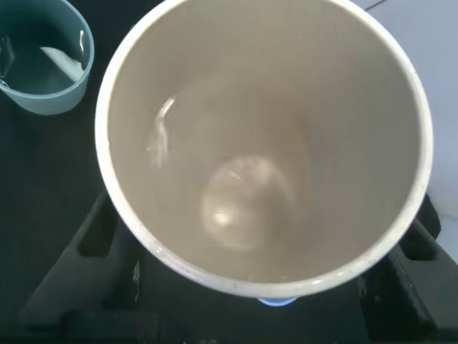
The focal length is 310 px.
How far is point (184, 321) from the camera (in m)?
0.35
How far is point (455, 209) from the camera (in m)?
0.54
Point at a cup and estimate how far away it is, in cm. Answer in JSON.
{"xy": [262, 115], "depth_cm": 12.9}
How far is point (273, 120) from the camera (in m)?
0.13
